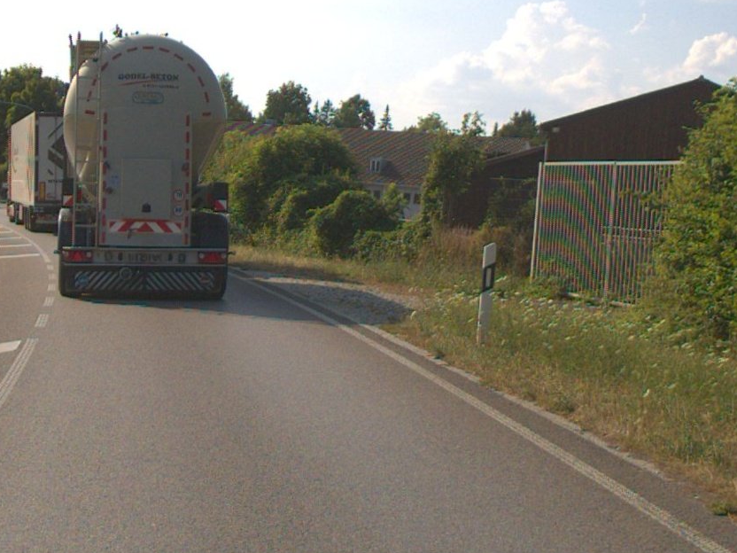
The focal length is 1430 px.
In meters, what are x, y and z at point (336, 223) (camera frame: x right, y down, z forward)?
(-0.82, -1.24, 35.59)

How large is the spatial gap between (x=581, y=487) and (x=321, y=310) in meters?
11.9

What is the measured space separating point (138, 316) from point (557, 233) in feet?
39.9

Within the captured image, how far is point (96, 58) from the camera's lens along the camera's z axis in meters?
20.6

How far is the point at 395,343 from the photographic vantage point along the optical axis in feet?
51.4

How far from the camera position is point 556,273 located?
2803 centimetres

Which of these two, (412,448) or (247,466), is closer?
(247,466)

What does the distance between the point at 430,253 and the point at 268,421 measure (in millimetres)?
22314

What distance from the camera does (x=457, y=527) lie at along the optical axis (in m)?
6.81

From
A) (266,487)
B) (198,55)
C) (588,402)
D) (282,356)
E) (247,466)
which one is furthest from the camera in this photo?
(198,55)

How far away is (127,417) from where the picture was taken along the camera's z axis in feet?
32.2

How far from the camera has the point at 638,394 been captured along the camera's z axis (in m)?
10.5

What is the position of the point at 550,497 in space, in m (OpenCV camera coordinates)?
(0.95, 1.10, 7.68)

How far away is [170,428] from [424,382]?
3.33 metres

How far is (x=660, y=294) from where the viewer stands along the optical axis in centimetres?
1744

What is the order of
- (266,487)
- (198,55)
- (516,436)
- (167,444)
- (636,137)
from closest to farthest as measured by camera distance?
(266,487), (167,444), (516,436), (198,55), (636,137)

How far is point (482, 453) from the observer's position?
8964mm

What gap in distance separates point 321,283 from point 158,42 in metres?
6.89

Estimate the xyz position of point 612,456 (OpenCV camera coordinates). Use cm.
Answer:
(146, 103, 890)

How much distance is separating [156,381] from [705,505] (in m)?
5.37

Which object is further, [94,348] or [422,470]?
[94,348]

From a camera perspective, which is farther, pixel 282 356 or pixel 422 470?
pixel 282 356

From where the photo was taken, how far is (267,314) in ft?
61.4
